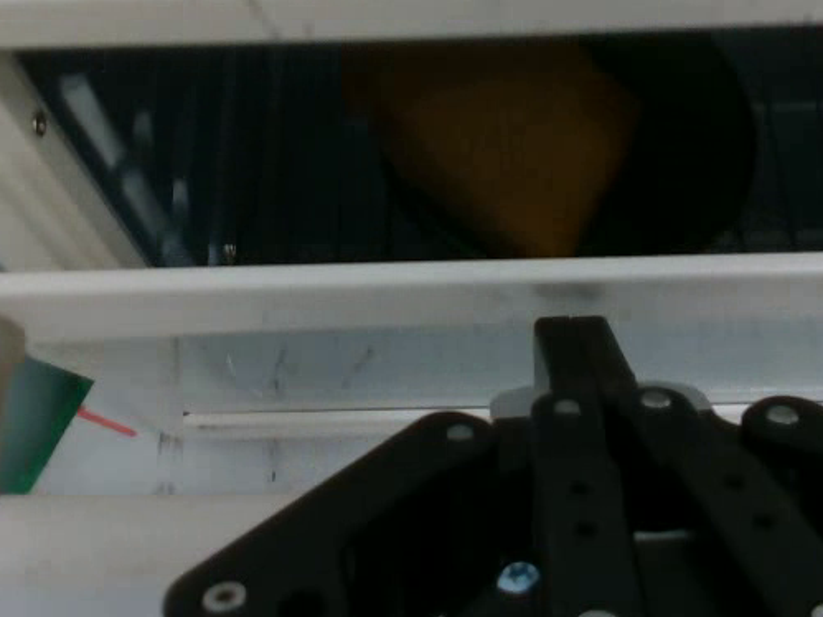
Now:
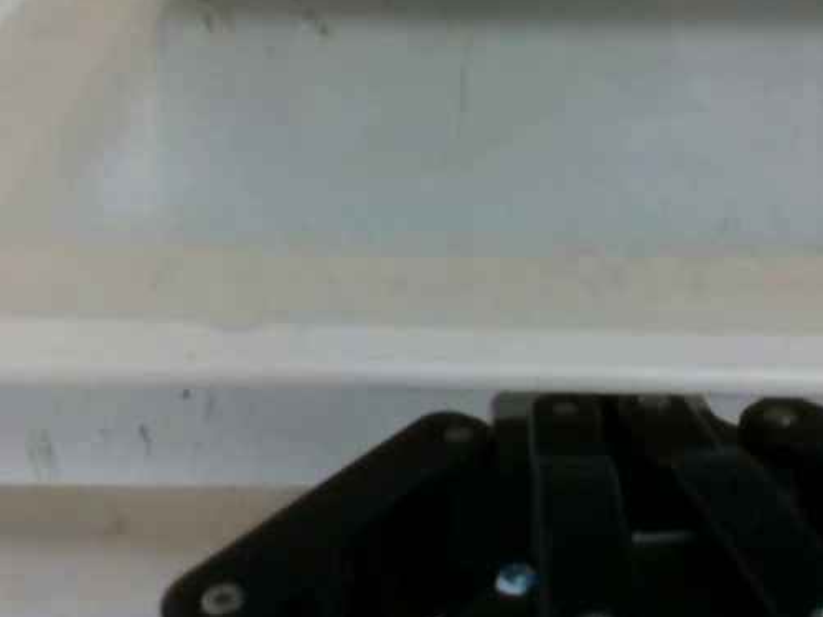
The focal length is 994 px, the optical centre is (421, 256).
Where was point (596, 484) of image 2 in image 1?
on the gripper
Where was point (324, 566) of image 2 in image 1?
on the gripper
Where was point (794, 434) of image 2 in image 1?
on the gripper
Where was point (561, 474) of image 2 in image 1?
on the gripper
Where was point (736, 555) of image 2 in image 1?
on the gripper
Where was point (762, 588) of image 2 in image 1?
on the gripper
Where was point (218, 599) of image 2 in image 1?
on the gripper
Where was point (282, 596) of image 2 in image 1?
on the gripper
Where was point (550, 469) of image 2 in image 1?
on the gripper
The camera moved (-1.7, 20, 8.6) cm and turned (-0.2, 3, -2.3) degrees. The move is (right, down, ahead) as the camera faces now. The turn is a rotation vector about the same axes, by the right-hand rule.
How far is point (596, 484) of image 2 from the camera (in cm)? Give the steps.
In image 1: it moves with the camera, so can't triangulate
Estimated depth: about 11.8 cm
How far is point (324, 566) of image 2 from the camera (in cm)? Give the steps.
In image 1: it moves with the camera, so can't triangulate
Estimated depth: about 11.1 cm
